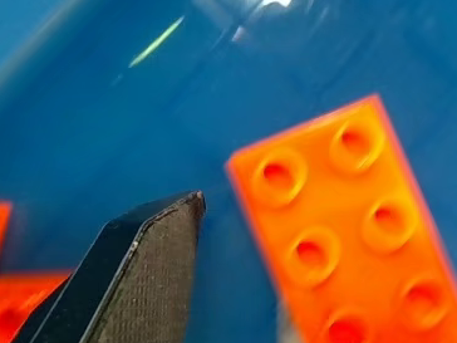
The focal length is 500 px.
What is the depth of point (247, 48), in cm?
11.2
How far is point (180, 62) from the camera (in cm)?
10.9
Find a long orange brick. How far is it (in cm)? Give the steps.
Position in the image: (364, 293)
Edge pixels: (291, 322), (443, 252)
Apparent size = √((443 - 291)² + (322 - 252)²) = 167 px
Real size ≈ 3.0 cm
Distance from the camera = focal length × real size / apparent size = 500 × 3.0 / 167 = 9.0 cm
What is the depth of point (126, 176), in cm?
10.5
